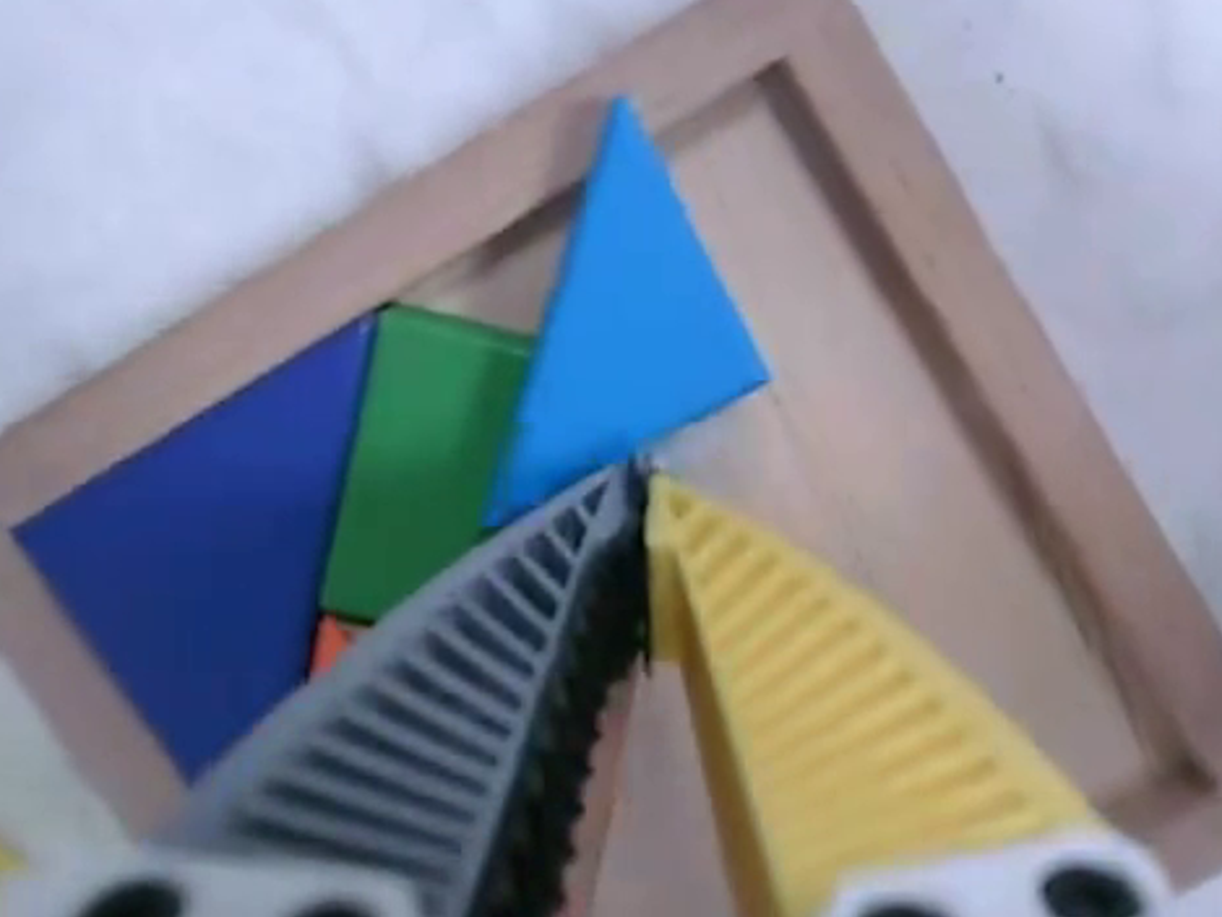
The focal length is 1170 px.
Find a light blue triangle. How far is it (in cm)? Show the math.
Pixel: (637, 311)
Edges: (544, 308), (767, 373)
Span in the image = sqrt((767 - 544)^2 + (373 - 308)^2) = 232 px
True span ≈ 2.6 cm
Depth = focal length * true span / span in the image = 1170 * 2.6 / 232 = 13.1 cm
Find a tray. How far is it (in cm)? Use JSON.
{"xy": [973, 379], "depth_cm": 14.2}
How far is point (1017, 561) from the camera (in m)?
0.145
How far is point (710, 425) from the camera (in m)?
0.143
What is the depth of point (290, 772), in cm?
8.3
